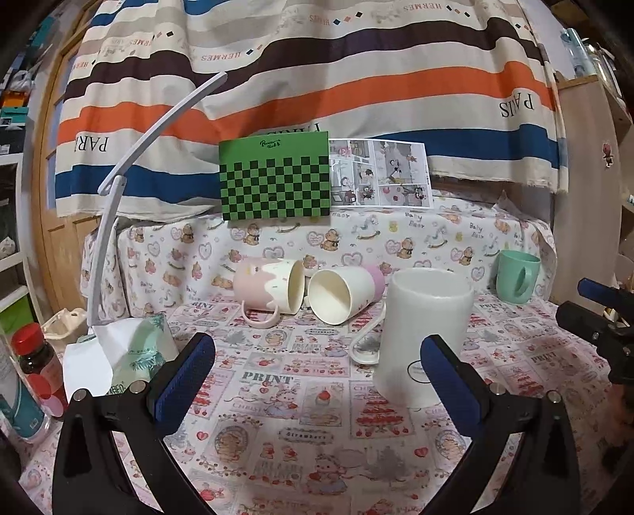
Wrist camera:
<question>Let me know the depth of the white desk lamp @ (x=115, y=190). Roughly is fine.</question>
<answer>9 inches</answer>
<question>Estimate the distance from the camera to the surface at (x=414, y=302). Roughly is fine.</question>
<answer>6 inches</answer>
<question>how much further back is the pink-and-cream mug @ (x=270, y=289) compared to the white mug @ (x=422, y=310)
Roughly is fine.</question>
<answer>7 inches</answer>
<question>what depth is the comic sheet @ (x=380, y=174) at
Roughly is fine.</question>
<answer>18 inches</answer>
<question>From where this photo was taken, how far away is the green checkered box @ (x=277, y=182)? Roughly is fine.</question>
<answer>14 inches</answer>
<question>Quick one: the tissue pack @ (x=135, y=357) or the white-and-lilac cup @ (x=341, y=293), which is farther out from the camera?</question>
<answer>the white-and-lilac cup</answer>
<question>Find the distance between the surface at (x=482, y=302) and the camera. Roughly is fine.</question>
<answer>14 inches</answer>
